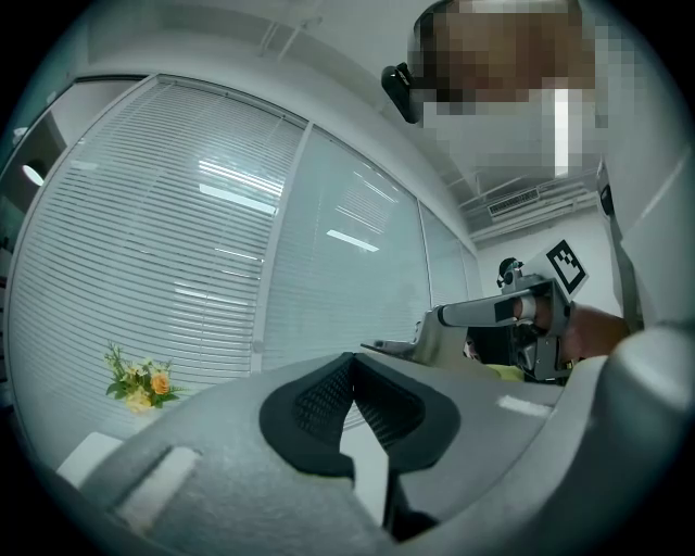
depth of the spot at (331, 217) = 74 cm
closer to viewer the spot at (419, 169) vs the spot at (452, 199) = the spot at (419, 169)
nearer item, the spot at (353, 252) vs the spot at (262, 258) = the spot at (262, 258)
